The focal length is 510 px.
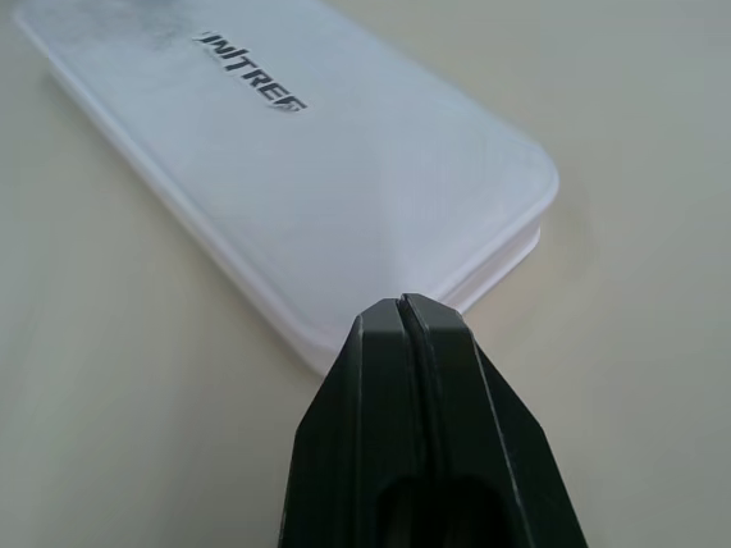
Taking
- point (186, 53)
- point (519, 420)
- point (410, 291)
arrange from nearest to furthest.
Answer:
point (519, 420), point (410, 291), point (186, 53)

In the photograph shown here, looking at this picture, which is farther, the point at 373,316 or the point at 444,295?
the point at 444,295

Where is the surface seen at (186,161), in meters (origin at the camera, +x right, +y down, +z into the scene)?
(-0.050, -0.031, 0.140)

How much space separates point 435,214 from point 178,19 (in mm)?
125

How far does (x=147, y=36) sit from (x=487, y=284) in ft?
0.467

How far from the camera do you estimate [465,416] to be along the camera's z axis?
0.060 metres

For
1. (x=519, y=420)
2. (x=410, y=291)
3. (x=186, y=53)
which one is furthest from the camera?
(x=186, y=53)

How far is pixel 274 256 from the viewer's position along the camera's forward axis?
0.393ft

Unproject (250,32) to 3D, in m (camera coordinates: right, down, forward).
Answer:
(-0.039, -0.082, 0.172)

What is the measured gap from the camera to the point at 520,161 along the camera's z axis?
0.133 m

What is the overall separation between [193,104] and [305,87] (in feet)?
0.112

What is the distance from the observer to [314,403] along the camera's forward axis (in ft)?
0.219

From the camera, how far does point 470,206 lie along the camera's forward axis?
0.125 meters

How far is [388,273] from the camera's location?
115 millimetres

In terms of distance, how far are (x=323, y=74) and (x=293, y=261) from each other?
70 millimetres

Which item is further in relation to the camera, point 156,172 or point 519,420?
point 156,172

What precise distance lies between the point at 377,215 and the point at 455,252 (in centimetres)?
2.2

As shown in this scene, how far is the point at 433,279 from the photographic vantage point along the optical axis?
0.114m

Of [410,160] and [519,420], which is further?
[410,160]

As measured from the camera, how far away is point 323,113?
0.147 metres

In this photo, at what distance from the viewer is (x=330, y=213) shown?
0.126 m

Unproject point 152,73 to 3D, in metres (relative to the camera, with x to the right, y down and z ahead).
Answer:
(-0.069, -0.065, 0.163)

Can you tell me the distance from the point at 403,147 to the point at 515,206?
1.34 inches
